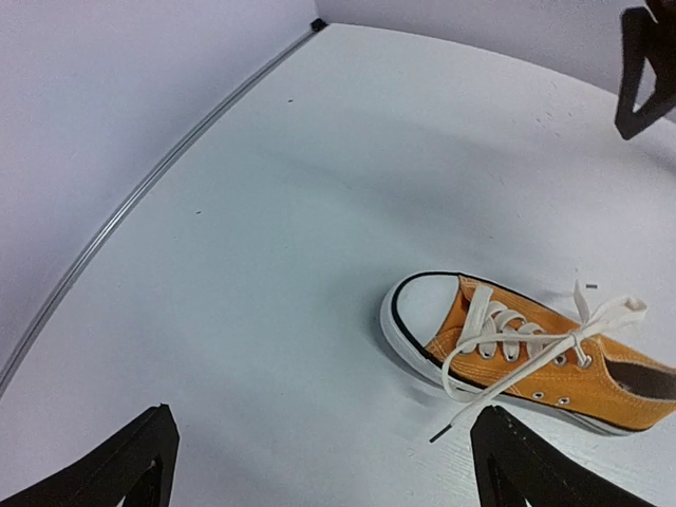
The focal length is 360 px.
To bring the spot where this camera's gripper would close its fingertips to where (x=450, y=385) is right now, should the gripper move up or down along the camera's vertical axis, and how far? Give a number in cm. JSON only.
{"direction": "down", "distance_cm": 4.4}

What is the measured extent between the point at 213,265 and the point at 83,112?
25.1 centimetres

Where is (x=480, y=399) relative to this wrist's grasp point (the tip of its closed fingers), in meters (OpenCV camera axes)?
(0.095, 0.044, 0.105)

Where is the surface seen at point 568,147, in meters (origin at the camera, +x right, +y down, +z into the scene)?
(0.291, -0.121, 0.358)

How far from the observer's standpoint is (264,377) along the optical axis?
0.28 m

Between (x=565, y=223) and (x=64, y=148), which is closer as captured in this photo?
(x=565, y=223)

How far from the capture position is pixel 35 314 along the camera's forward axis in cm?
36.0

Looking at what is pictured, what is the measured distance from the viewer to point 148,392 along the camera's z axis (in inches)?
11.05

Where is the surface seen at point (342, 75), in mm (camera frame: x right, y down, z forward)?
(20, -252, 488)

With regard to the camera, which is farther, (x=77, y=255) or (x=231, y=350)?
(x=77, y=255)

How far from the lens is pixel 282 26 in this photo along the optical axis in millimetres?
568

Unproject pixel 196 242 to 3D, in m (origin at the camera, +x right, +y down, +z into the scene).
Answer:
(-0.139, -0.005, 0.362)

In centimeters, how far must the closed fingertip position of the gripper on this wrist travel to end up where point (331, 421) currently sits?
17.7

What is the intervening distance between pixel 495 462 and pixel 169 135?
1.716ft

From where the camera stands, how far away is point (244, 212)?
373mm

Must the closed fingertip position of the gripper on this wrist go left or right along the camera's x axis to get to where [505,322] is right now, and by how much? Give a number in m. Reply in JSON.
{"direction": "right", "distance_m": 0.119}

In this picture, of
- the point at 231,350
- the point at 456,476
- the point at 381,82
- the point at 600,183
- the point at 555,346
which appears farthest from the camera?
the point at 381,82

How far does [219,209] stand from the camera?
382mm

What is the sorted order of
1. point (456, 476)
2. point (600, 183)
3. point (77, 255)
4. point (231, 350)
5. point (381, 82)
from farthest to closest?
1. point (381, 82)
2. point (77, 255)
3. point (600, 183)
4. point (231, 350)
5. point (456, 476)

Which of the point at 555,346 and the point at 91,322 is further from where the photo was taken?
the point at 91,322

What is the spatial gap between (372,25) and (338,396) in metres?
0.64

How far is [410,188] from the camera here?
0.36 metres

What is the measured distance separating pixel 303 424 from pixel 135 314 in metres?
0.20

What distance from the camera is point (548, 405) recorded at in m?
0.20

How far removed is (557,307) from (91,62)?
546 millimetres

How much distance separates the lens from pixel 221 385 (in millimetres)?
278

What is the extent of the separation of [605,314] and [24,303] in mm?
598
